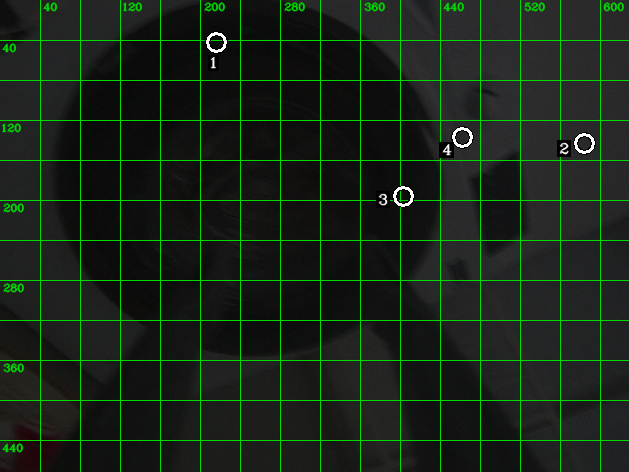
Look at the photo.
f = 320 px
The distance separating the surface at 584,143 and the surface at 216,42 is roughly 143.3 centimeters.
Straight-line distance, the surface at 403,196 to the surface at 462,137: 11.7 centimeters.
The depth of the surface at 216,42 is 32.3 centimeters.
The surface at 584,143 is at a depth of 121.4 centimeters.
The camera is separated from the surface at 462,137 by 44.4 centimeters.
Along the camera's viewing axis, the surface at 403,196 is 43.6 centimeters out.
